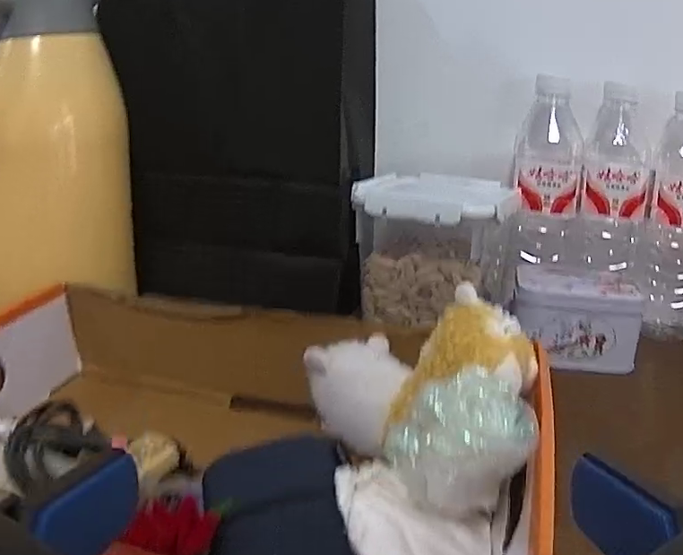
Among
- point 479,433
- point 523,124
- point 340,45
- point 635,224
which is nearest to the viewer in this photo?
point 479,433

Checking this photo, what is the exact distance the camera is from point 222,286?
0.595 meters

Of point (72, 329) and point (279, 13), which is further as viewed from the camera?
point (279, 13)

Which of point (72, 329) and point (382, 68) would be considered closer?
point (72, 329)

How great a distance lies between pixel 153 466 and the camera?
31.3 cm

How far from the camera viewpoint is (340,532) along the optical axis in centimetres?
24.5

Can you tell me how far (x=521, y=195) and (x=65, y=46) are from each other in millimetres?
397

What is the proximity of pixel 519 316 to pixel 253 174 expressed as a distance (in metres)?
0.250

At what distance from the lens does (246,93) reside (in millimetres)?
545

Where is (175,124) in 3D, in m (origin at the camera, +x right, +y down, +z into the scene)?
(-0.149, -0.138, 0.577)

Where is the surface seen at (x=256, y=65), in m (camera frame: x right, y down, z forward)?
(-0.071, -0.177, 0.536)

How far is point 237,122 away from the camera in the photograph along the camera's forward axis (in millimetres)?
555

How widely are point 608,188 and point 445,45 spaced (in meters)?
0.202

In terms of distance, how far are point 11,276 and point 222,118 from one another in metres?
0.222

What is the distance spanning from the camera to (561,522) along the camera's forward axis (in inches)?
12.74

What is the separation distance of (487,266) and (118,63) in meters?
0.383

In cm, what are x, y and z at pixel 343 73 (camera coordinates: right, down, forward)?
(0.1, -16.1, 51.0)

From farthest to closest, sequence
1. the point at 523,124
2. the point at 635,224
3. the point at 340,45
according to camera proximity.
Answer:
1. the point at 523,124
2. the point at 635,224
3. the point at 340,45

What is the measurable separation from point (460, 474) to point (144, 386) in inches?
10.56

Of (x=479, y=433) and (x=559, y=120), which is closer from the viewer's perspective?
(x=479, y=433)

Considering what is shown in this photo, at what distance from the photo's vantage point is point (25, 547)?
2.83 inches

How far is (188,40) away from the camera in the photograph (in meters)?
0.553

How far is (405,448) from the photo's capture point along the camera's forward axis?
279mm
